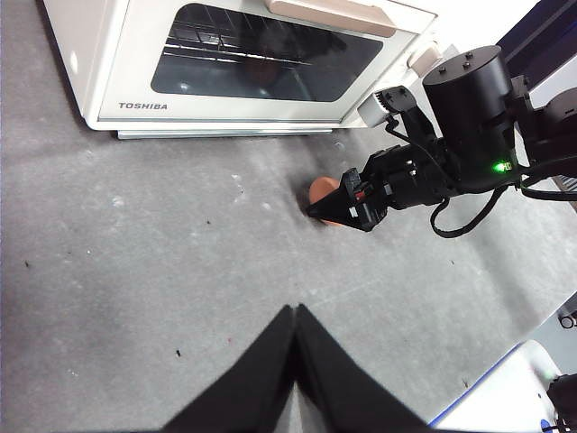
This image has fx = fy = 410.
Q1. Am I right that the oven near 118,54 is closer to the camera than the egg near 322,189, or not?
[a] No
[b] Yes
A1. b

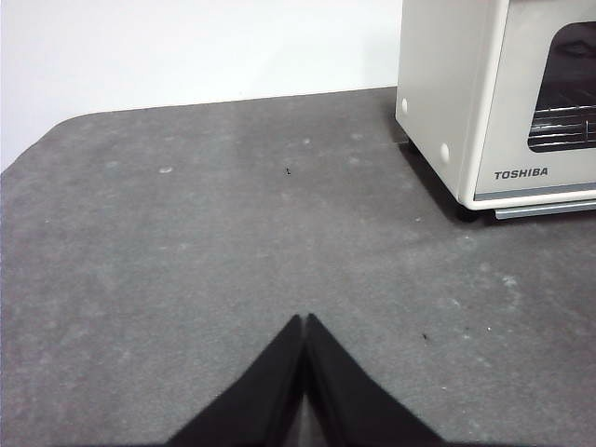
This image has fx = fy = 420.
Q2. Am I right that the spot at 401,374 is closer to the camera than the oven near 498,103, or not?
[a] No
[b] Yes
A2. b

